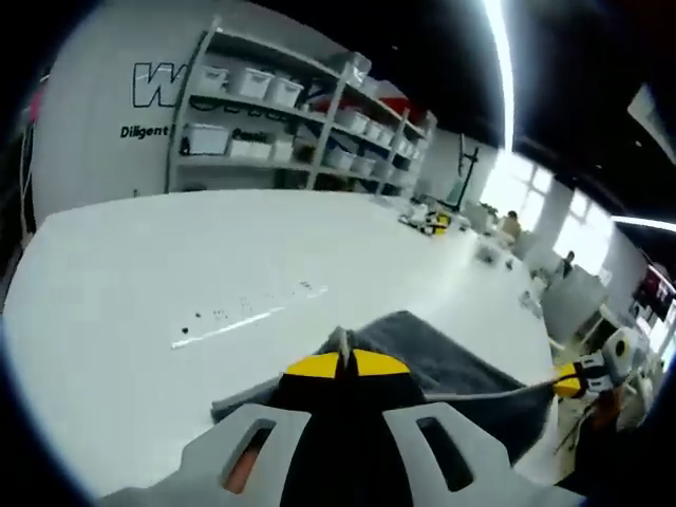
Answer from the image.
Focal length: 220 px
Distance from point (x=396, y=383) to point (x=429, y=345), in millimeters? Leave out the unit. 308
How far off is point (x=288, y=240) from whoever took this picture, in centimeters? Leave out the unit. 55.2
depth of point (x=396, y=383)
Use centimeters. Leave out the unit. 7.6
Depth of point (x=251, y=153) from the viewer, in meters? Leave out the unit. 2.003
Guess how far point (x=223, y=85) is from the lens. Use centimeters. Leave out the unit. 134.9
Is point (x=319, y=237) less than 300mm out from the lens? No.
